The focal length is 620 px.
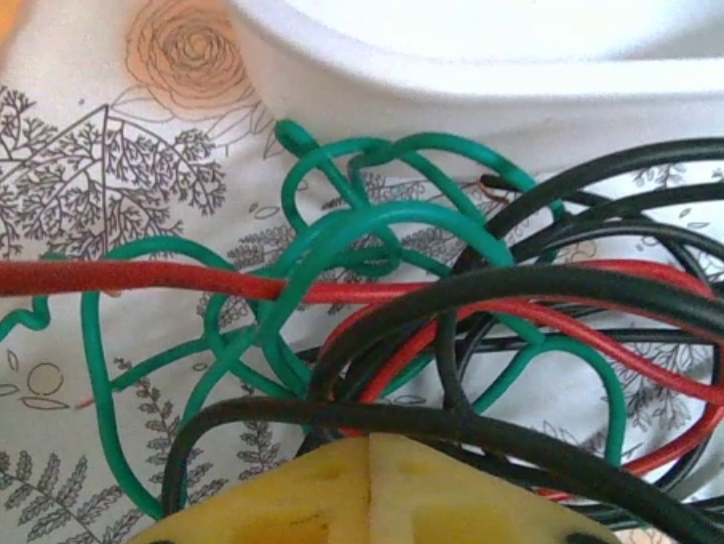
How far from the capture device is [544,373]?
147 mm

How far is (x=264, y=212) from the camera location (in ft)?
0.493

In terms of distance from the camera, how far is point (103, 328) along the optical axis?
0.140 m

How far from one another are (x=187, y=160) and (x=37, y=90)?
0.043 m

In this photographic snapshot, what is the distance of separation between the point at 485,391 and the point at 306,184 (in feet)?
0.213

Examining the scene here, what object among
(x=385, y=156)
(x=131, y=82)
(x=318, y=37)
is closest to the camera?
(x=318, y=37)

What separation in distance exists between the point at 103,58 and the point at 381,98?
0.091 m

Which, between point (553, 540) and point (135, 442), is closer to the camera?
point (553, 540)

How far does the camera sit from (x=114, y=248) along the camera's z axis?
14.4 cm

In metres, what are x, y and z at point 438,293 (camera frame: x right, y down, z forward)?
(0.010, 0.003, 0.081)

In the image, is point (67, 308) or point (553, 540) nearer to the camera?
point (553, 540)

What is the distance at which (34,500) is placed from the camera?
13.1cm

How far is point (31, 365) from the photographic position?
13.7cm

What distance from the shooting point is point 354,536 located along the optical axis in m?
0.066

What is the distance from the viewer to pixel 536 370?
14.7cm

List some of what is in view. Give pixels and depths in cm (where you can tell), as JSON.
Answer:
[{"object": "floral table cloth", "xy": [50, 176], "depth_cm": 14.8}, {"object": "green cable", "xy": [369, 228]}, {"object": "red cable", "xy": [130, 279]}]

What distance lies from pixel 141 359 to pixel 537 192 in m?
0.092

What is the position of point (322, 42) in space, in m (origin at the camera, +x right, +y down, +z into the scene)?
(-0.006, -0.034, 0.090)
